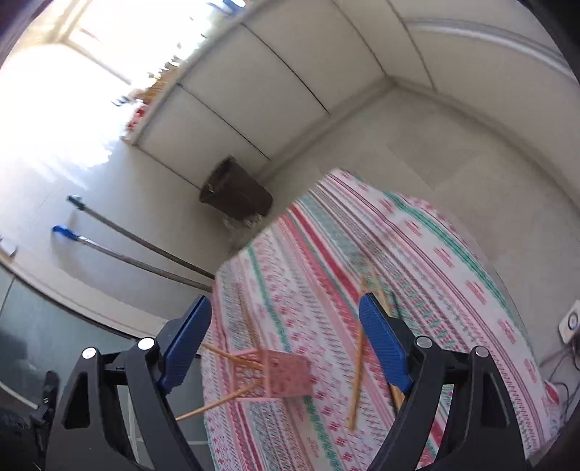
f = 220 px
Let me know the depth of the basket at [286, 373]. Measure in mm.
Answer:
Roughly 270 mm.
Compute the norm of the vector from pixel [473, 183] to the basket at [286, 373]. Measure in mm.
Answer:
They're about 688 mm apart.
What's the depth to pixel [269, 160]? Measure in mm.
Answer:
Somewhere near 1166 mm.
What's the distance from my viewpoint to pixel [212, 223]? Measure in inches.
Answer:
Depth: 44.8 in.
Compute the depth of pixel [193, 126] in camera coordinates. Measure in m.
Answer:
About 0.936 m from the camera.
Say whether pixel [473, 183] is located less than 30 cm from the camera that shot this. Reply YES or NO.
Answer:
NO
